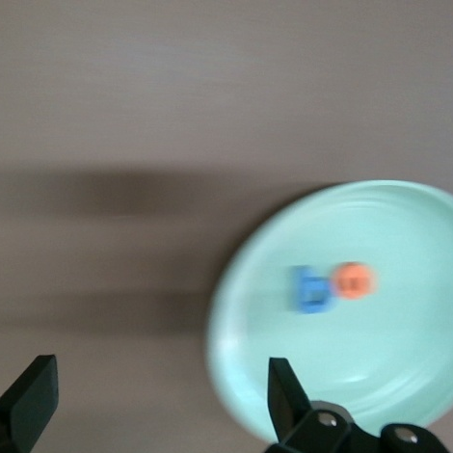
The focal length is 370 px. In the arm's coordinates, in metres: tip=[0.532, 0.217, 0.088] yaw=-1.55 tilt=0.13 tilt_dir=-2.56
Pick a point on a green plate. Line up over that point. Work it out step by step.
Green plate: at (395, 354)
Where the gripper would land: (164, 291)
Error right in the image ≈ 0.167 m
Error up in the image ≈ -0.053 m
Image right, in the arm's axes = (cos(yaw), sin(yaw)) = (cos(-1.55), sin(-1.55)) = (0.021, -1.000)
Image up, in the arm's axes = (-sin(yaw), cos(yaw)) = (1.000, 0.021)
Move = error right × image right + error up × image up = 0.167 × (0.021, -1.000) + (-0.053) × (1.000, 0.021) = (-0.049, -0.168) m
New position = tip + move = (0.532, 0.217) + (-0.049, -0.168) = (0.483, 0.049) m
Distance to move = √((-0.049)² + (-0.168)²) = 0.175 m
Already lined up (within 0.02 m)? 0.175 ≥ 0.02, so no
